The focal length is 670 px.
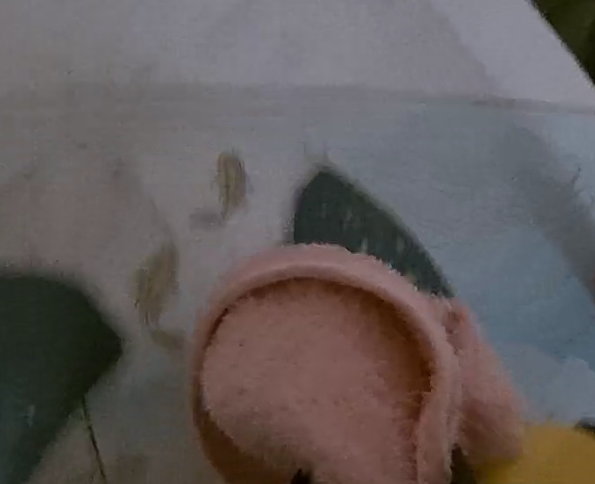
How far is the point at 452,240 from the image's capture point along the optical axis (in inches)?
14.13

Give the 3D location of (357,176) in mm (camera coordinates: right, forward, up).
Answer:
(32, 355, 35)

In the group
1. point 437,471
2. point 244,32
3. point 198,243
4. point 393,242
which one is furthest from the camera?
point 244,32

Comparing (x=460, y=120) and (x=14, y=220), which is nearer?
(x=14, y=220)

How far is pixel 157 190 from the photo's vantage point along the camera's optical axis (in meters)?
0.293

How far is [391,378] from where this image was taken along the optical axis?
0.121m

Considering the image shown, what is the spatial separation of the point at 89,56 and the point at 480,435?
0.271m

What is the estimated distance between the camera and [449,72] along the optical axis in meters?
0.461

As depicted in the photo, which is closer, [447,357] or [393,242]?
[447,357]

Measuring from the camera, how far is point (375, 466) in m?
0.110

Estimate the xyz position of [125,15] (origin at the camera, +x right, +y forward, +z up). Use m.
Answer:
(-0.097, 0.349, 0.126)

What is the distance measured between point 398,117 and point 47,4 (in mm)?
216

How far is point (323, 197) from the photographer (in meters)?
0.334

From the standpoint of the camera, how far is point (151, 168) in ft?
0.978

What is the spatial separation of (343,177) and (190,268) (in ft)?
0.355

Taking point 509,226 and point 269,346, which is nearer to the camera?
point 269,346

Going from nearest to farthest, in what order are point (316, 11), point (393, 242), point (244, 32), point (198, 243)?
point (198, 243), point (393, 242), point (244, 32), point (316, 11)

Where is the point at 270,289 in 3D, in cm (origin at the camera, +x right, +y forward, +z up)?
(-0.6, 13.6, -0.9)

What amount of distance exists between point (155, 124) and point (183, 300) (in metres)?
0.095

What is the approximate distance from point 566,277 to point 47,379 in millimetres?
305

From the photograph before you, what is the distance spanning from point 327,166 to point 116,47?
0.128m

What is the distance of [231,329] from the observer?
0.132m

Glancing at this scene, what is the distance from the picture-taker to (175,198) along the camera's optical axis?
0.965 feet
